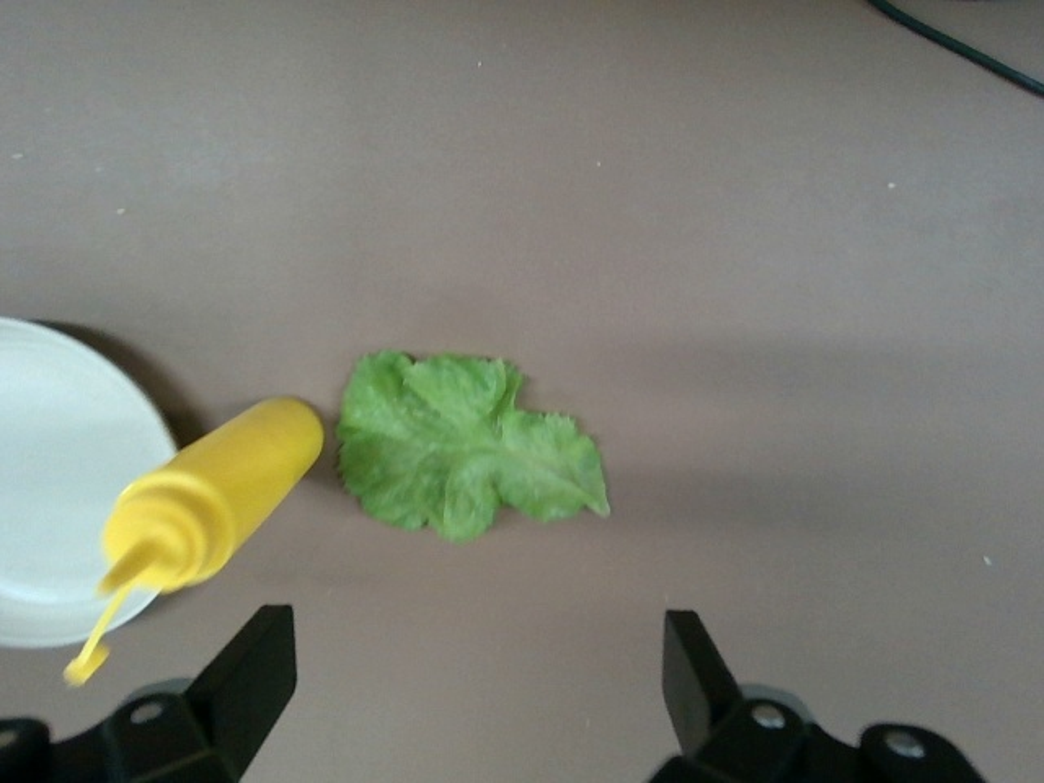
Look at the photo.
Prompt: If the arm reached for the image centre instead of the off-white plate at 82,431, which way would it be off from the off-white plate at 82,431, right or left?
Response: Right.

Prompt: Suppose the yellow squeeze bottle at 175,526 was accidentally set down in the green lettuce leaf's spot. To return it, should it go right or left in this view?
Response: Left.

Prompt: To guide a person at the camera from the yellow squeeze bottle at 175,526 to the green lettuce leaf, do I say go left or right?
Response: Right.

